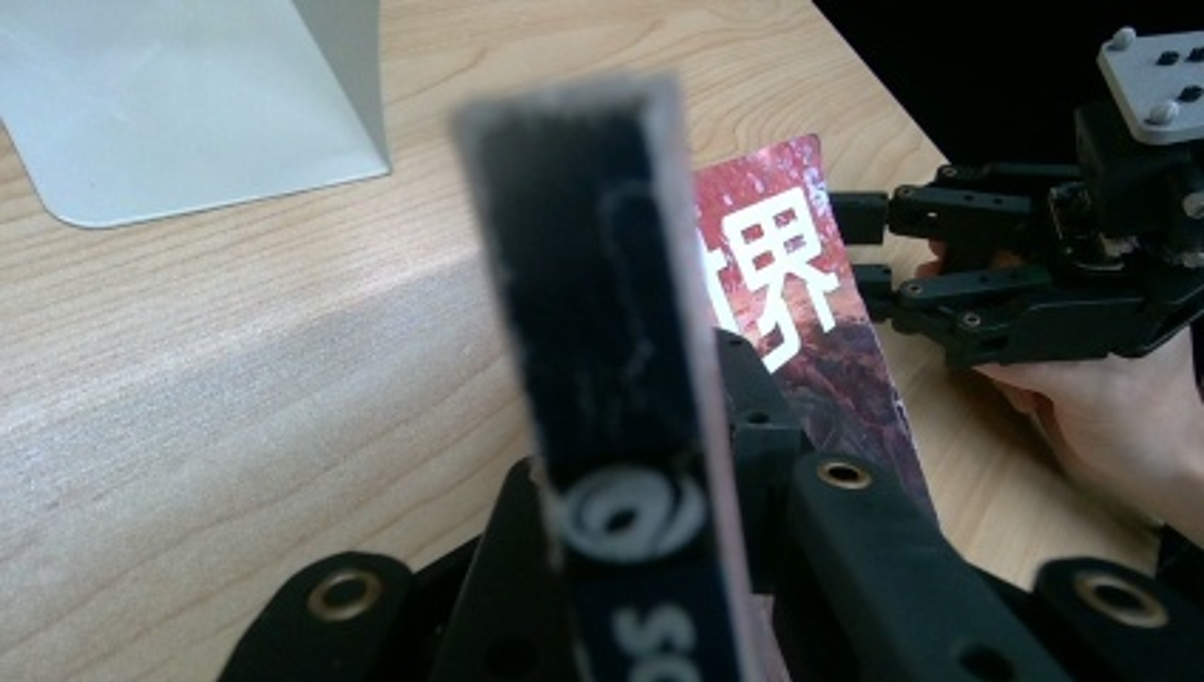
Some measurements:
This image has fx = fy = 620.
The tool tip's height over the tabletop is three inches.
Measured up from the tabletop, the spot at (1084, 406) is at two inches.
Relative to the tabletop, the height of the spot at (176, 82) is zero inches.
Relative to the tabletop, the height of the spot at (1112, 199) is four inches.
